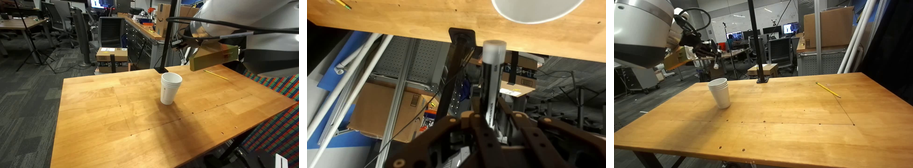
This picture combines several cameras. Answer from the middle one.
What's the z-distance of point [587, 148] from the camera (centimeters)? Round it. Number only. 10
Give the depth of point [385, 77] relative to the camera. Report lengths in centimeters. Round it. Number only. 115
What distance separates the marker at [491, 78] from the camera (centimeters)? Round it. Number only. 13
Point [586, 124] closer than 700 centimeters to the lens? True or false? True.
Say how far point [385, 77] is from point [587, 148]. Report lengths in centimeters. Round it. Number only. 119
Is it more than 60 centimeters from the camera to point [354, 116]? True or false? True.
